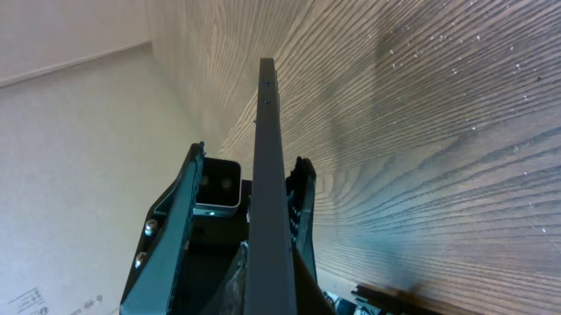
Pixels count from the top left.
I'd like the distance from the camera to the point at (420, 60). In centimetres, please.
20.3 cm
distance camera the point at (465, 45)
In centimetres, please.
17.5 cm
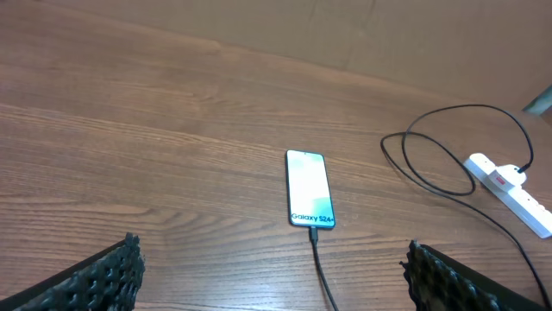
I'd like the distance from the camera to the point at (403, 171). In centimetres, please.
58.9 cm
distance camera the point at (399, 120)
In centimetres, please.
72.3 cm
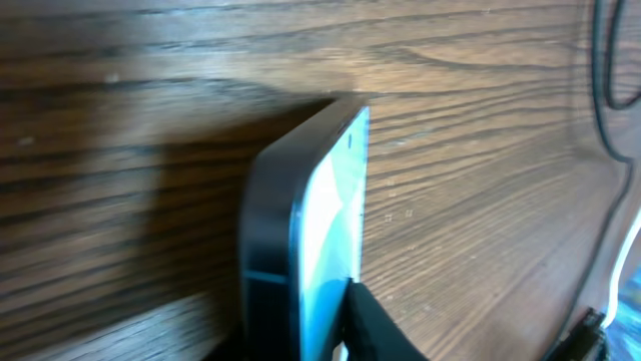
I'd like the distance from the camera to the point at (558, 310). In centimetres, please.
36.3 cm
distance camera the point at (587, 342)
In centimetres, please.
42.7 cm
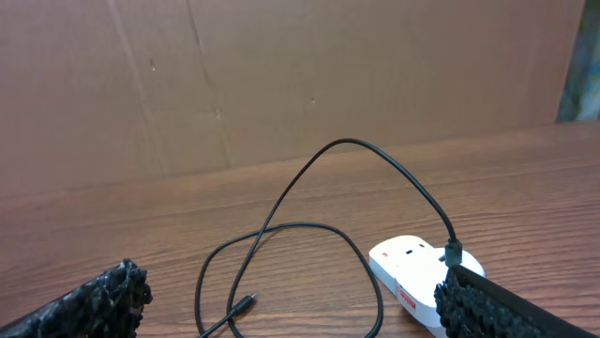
I'd like the distance from the camera to the point at (181, 255). In centimetres, please.
40.7 cm
distance camera the point at (436, 163)
In centimetres, please.
52.7 cm
